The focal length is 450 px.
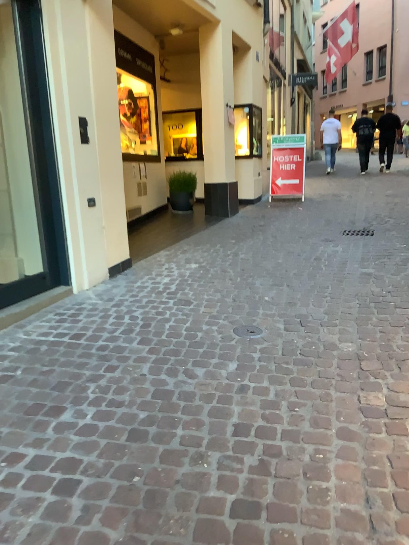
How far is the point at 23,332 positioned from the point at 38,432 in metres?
1.18

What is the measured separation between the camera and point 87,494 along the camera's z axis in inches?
62.2

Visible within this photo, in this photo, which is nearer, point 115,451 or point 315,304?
point 115,451

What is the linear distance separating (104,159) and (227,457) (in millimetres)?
2977

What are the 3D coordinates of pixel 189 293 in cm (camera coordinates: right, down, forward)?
(-11, 22, 366)

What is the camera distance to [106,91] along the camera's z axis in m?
3.98

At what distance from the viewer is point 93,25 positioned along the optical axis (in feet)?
12.3

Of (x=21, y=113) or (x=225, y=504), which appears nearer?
(x=225, y=504)

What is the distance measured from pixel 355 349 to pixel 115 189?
2613mm

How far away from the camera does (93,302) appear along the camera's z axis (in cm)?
351

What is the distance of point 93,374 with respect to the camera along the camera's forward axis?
242 cm

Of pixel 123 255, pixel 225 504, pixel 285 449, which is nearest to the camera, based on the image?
pixel 225 504

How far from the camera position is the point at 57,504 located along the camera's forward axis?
154 centimetres

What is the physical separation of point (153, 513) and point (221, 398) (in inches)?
29.1

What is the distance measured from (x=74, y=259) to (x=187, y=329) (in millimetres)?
1277

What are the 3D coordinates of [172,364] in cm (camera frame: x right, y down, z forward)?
(-17, 54, 252)

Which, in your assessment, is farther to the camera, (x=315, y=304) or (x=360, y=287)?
(x=360, y=287)

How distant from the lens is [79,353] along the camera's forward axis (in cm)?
266

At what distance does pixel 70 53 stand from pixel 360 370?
3.12 metres

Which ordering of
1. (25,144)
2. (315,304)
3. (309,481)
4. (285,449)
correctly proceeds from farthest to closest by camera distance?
(25,144), (315,304), (285,449), (309,481)

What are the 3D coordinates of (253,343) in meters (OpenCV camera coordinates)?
(0.30, 0.46, 2.75)

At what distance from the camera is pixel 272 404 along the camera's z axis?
2.10m

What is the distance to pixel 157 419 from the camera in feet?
6.59
